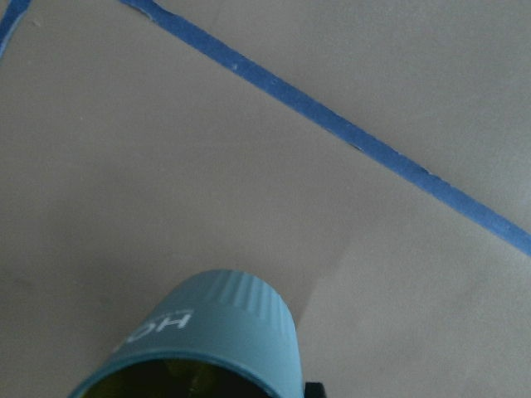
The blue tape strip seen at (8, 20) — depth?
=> 20.1 cm
